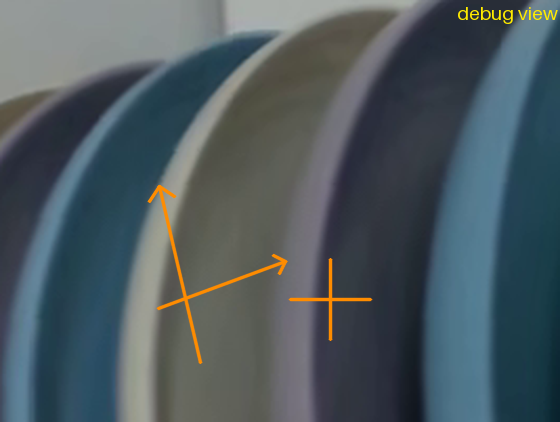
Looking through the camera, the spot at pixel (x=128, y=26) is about 17 in away.
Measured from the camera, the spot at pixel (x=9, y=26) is 16 in away.
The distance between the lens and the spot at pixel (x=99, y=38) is 17 in.
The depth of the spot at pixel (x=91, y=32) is 17 in.
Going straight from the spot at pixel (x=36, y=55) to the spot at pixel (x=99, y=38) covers 1 in.
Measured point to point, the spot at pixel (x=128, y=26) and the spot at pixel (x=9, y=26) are 2 in apart.
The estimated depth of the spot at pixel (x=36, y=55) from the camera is 16 in.
